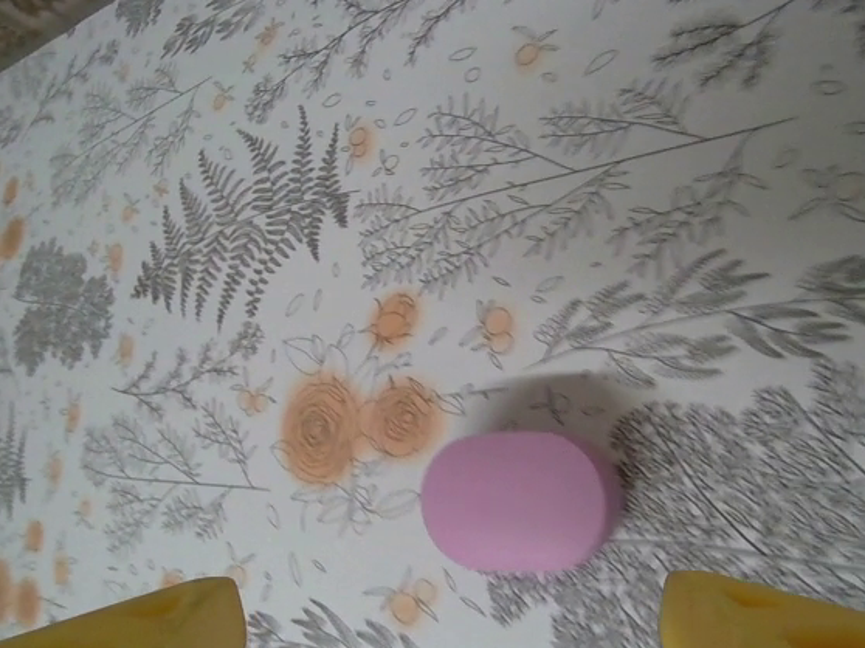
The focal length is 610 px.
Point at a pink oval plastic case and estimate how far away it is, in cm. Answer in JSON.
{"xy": [518, 499], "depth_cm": 17.3}
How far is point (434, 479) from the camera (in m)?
0.188
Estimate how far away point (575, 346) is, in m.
0.194
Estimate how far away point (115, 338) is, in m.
0.339
